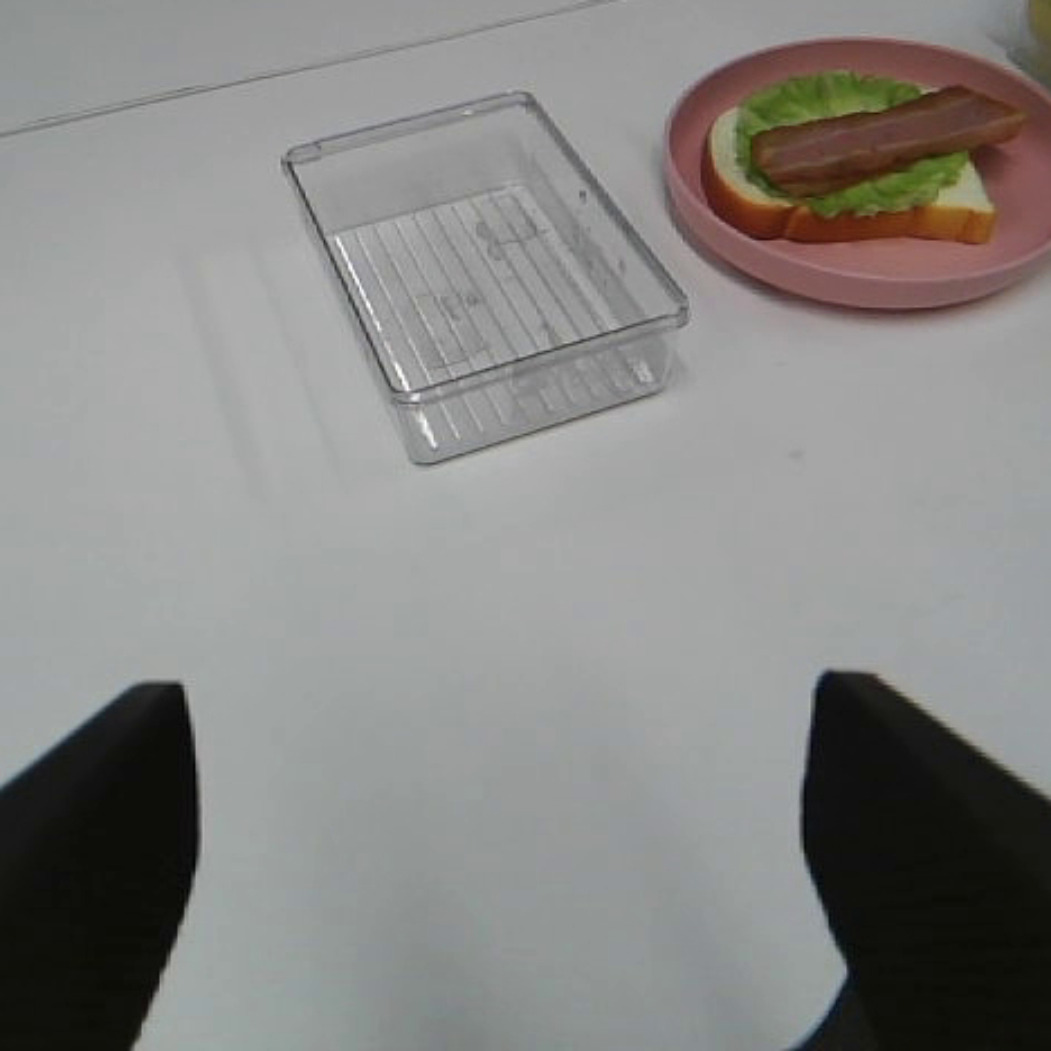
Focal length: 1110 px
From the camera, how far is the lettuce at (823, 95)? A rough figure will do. Roughly 0.60m
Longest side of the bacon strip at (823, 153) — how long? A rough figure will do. Roughly 0.14m
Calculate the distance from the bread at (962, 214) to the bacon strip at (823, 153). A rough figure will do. Roughly 0.07m
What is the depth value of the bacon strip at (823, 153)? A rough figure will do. Roughly 0.55m
